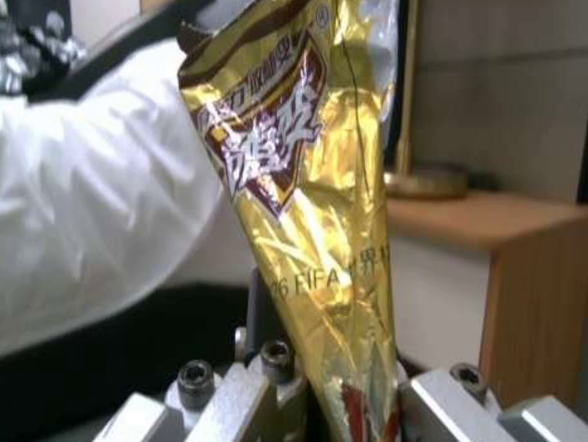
The range from the camera to pixel <461, 225> is 50.4 cm.
Pixel <482, 15> lies at roughly 78.7 cm from the camera.
The camera is separated from pixel <51, 182> by 47.9 cm.
The front-to-back separation from pixel <478, 241> back to pixel <57, 411> is 8.4 cm.
Pixel <57, 411> and pixel <423, 252> sit about 53.2 cm from each other.
